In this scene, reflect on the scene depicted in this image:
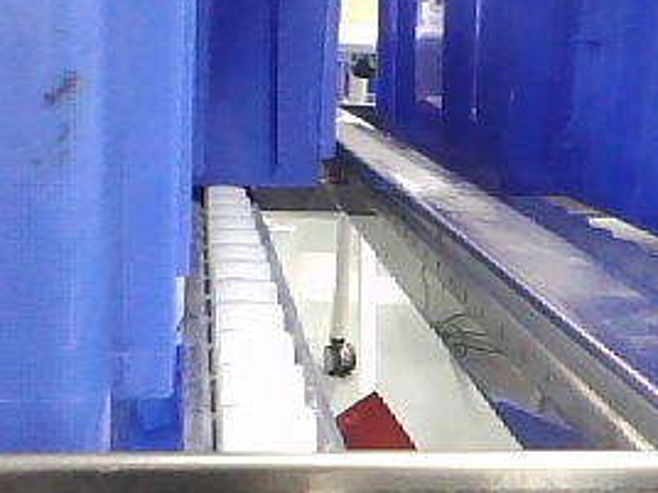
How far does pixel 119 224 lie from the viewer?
232 mm

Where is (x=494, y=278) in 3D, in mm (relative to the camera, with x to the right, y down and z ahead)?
(74, 14, 536)

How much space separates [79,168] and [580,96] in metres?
0.44

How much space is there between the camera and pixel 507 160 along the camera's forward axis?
2.085 feet

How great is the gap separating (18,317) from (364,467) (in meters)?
0.07

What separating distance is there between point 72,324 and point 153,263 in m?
0.03

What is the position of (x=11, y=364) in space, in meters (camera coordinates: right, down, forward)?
(-0.057, 0.021, 0.218)

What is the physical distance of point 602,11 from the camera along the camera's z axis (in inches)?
23.11

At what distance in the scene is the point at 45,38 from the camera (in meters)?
0.20

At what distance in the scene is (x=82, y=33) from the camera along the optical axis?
0.681 feet

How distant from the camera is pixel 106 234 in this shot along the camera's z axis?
0.744 feet

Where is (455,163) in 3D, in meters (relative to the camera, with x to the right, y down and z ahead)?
(0.073, -0.048, 0.698)

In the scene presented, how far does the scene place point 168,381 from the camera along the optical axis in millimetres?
265

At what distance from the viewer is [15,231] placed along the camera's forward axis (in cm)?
21.0

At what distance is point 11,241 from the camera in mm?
210

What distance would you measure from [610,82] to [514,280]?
0.12 m
